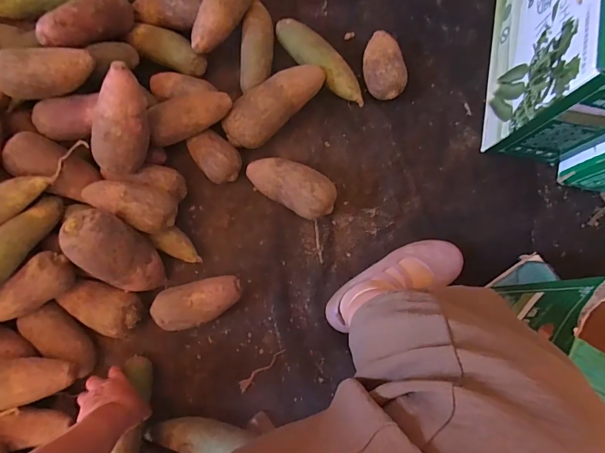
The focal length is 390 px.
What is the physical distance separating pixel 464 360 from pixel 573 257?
1.835 feet

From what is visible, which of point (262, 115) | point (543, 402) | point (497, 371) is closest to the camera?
point (543, 402)

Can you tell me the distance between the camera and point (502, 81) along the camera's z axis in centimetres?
65.6

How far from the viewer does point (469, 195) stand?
0.687 meters

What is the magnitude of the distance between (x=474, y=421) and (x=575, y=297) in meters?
0.224

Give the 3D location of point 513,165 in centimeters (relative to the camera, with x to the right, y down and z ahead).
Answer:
(37.0, -10.8, 68.5)

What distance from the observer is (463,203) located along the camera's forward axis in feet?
2.257

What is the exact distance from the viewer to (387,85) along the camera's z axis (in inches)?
26.11

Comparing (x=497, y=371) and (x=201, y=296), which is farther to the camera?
(x=201, y=296)

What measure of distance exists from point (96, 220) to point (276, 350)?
1.113 ft

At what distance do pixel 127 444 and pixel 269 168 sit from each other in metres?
0.441

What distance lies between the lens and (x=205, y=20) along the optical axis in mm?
630

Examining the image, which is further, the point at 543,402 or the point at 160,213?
the point at 160,213

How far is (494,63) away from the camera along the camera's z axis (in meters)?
0.691

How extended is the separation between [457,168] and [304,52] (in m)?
0.339

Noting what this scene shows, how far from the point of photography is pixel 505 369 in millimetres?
219

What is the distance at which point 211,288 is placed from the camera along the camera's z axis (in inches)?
23.89

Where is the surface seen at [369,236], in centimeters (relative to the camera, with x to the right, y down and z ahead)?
(11.6, 1.8, 67.4)

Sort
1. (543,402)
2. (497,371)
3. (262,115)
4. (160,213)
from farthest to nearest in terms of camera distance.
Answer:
1. (262,115)
2. (160,213)
3. (497,371)
4. (543,402)

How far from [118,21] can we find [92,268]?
41.2 centimetres

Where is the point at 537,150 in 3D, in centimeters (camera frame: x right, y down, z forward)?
(38.7, -12.6, 64.3)

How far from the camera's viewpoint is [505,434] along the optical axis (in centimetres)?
19.0

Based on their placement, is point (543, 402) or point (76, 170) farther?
point (76, 170)
